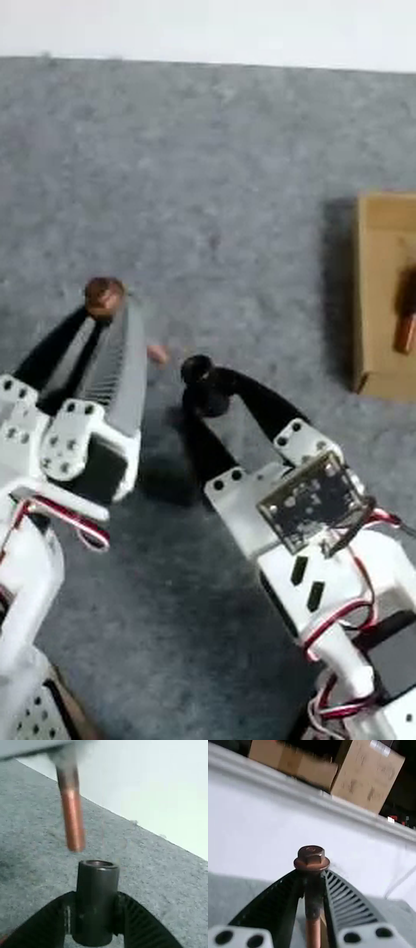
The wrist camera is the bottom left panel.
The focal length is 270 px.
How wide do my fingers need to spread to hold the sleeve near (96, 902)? About 0.7 in.
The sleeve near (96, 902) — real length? About 1.6 in.
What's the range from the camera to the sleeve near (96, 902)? About 4.7 in.
